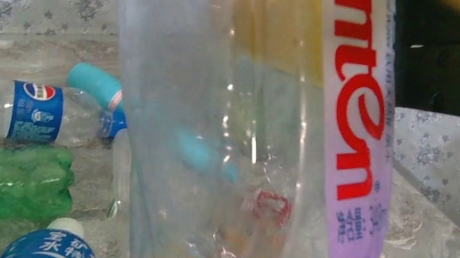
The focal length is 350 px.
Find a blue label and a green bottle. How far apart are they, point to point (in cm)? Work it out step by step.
Blue label: at (37, 103), depth ≈ 32.6 cm
Green bottle: at (10, 183), depth ≈ 26.5 cm
Offset across the image ≈ 7.0 cm
Depth offset = 32.6 − 26.5 = 6.1 cm
Distance = √(offset across the image² + depth offset²) = √(7.0² + 6.1²) = 9.3 cm
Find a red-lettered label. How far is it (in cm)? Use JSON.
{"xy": [358, 125], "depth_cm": 6.8}
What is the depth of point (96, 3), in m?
0.542
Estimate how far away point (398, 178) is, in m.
0.642
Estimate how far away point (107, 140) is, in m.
0.404
